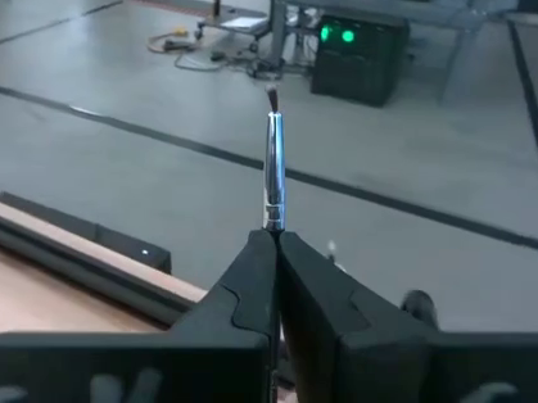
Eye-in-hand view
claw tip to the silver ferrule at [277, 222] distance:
6 millimeters
